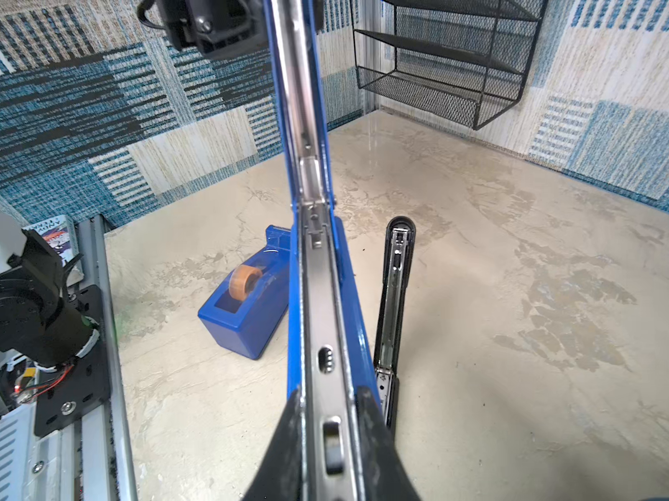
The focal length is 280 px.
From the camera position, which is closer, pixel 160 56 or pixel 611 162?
pixel 611 162

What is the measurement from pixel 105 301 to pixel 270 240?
0.907ft

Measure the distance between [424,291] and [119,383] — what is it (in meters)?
0.386

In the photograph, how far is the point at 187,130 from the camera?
23.49 inches

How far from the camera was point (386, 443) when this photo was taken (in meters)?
0.063

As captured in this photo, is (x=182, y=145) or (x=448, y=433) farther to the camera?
(x=182, y=145)

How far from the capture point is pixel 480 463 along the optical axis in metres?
0.246

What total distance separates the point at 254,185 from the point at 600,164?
0.622 m

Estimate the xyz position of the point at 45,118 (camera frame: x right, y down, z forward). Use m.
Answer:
(-0.490, -0.210, 0.467)

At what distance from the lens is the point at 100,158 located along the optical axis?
537 mm

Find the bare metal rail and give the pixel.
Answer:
(319, 304)

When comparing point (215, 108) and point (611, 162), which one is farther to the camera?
point (215, 108)

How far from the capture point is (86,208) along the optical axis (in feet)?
1.848

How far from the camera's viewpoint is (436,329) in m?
0.331

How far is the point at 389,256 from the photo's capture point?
271mm

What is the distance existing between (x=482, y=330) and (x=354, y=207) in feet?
0.887

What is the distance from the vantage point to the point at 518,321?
0.326 metres

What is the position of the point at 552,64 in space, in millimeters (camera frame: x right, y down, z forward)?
(363, -291, 474)
